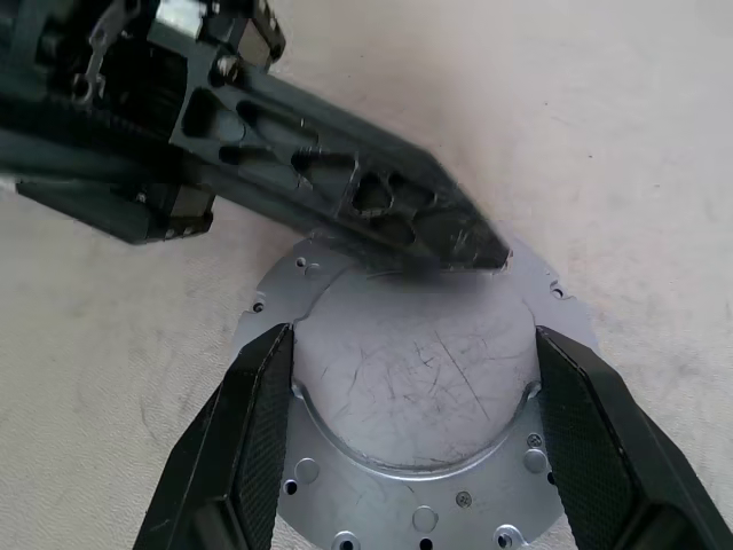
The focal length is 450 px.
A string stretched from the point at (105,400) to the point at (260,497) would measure 9.7 cm.
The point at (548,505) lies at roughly 9.0 cm from the camera.
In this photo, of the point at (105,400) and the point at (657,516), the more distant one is the point at (105,400).
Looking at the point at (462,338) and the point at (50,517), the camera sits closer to the point at (462,338).
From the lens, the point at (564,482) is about 8.3 cm away.
